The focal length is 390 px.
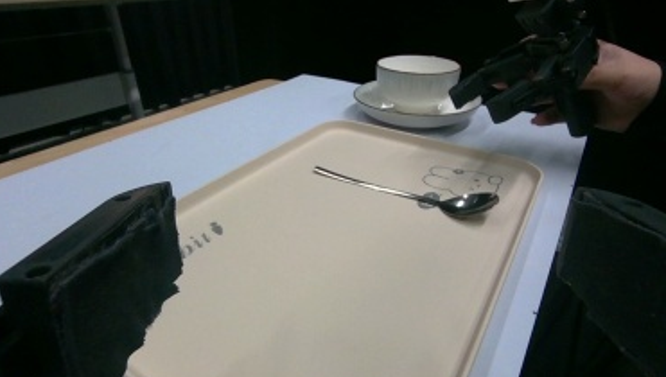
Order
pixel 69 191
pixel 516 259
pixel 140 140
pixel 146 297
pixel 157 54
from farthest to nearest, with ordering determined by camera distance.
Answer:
pixel 157 54, pixel 140 140, pixel 69 191, pixel 516 259, pixel 146 297

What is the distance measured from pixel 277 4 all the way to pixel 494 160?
55.93 inches

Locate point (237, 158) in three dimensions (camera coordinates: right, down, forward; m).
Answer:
(-0.108, -0.034, 0.441)

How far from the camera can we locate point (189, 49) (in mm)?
1970

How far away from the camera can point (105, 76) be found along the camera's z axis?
1691mm

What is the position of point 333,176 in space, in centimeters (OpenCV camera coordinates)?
(0.0, -1.2, 40.0)

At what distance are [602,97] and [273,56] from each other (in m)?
1.532

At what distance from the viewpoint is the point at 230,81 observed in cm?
218.0

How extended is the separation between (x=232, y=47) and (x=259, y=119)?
1700 millimetres

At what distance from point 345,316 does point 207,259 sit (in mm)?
115

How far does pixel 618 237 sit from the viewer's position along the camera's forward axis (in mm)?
74

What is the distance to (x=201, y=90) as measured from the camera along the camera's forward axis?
2.107 m

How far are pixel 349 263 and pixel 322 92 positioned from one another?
0.442 m

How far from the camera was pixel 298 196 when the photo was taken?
1.199ft

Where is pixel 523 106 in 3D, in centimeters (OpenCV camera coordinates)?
(17.4, -7.5, 35.5)

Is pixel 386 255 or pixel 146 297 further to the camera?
pixel 386 255

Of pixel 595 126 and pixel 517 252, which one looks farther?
pixel 595 126

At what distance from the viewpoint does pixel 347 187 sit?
0.381 m

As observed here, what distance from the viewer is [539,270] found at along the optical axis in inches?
10.96

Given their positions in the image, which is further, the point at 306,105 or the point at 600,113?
the point at 306,105

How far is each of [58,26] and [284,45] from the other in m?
0.901

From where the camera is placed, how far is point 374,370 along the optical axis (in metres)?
0.209

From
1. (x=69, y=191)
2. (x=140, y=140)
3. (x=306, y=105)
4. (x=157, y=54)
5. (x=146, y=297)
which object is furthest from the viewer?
(x=157, y=54)
